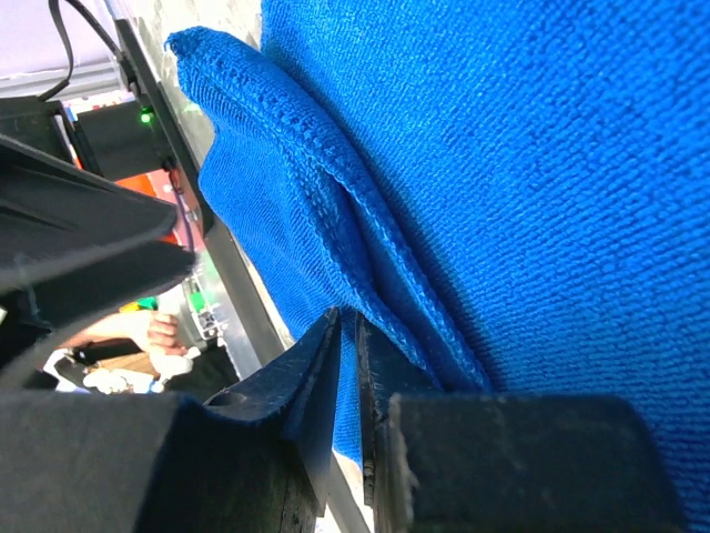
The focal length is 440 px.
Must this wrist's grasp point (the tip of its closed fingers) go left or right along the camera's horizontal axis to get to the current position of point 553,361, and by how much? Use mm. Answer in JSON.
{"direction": "right", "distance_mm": 38}

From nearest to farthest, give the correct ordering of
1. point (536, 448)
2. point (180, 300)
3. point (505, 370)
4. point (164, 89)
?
point (536, 448), point (505, 370), point (164, 89), point (180, 300)

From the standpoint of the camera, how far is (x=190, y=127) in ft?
1.09

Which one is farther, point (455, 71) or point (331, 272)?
point (331, 272)

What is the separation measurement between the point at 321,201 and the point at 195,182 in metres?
0.28

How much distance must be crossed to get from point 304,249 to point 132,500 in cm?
10.3

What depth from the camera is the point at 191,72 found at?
4.83 inches

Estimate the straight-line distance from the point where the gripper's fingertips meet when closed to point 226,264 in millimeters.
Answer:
269

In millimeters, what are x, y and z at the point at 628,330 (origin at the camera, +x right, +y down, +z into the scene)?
(37, 9, 61)

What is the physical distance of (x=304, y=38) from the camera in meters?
0.10

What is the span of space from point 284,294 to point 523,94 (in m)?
0.13

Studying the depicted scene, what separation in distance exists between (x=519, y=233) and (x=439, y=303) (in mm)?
30

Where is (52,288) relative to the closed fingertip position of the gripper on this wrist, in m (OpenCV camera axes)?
(-0.145, -0.007, 0.059)

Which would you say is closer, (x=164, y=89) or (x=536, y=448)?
(x=536, y=448)

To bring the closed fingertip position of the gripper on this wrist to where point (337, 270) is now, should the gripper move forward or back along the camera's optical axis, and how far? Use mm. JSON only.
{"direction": "back", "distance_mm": 30}

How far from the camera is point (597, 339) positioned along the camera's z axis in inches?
2.58

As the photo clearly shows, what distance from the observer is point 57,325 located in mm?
203

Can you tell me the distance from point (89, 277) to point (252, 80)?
0.513 ft

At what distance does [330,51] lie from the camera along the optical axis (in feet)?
0.32

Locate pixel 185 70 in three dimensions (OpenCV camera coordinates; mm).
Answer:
(-51, -55, 123)

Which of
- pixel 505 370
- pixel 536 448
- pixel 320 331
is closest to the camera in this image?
pixel 536 448

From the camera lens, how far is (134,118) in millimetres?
372

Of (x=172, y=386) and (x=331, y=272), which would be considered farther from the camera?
(x=172, y=386)

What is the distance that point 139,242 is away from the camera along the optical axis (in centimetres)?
17.8

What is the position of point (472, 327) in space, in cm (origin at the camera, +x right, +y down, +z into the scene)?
(2.2, 1.3, 9.1)

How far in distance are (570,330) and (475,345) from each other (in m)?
0.03

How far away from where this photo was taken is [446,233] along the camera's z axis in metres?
0.09
